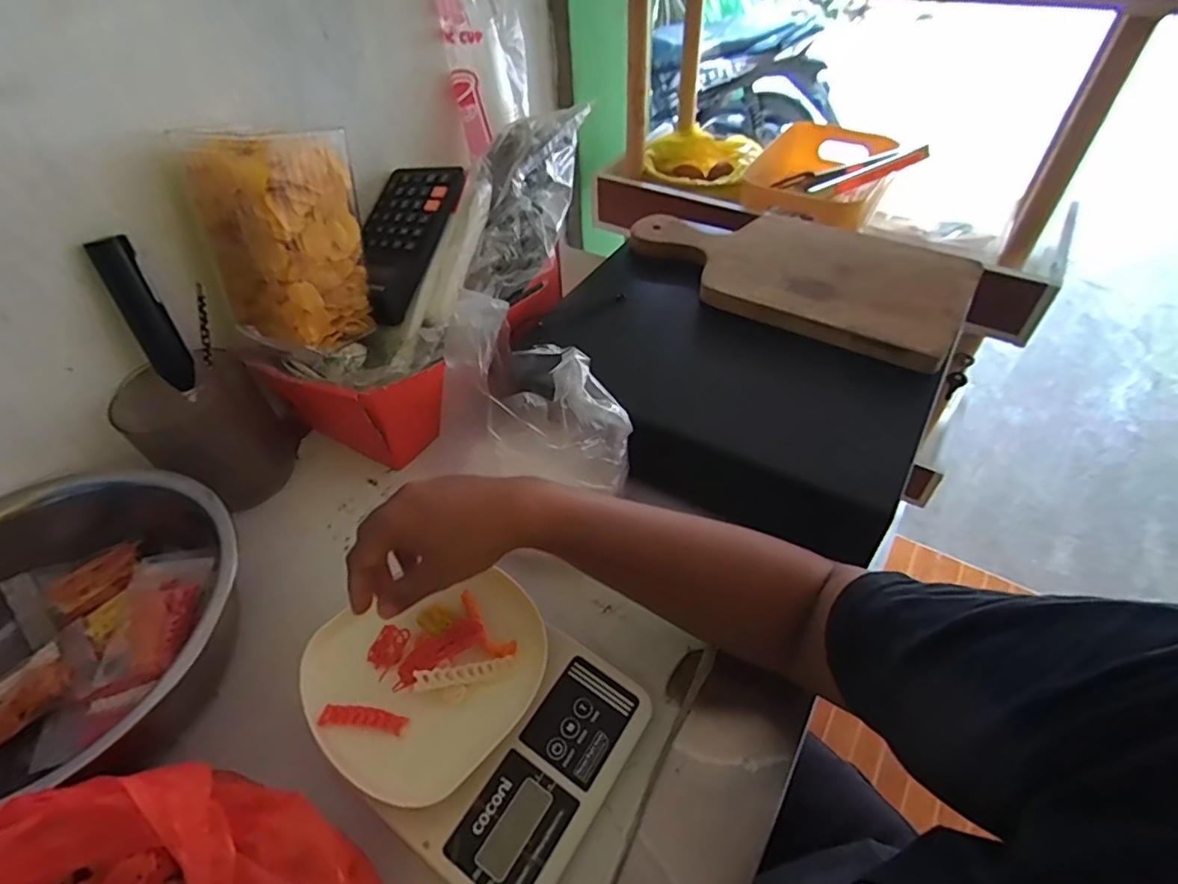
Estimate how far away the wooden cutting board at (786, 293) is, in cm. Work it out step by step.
Endpoints: (631, 226), (965, 322)
Physical span ≈ 35.7 cm
Span in the image = sqrt((965 - 631)^2 + (322 - 226)^2) = 348 px
Focal length ≈ 590 px
Distance from the camera = focal length * physical span / span in the image = 590 * 35.7 / 348 = 60.5 cm
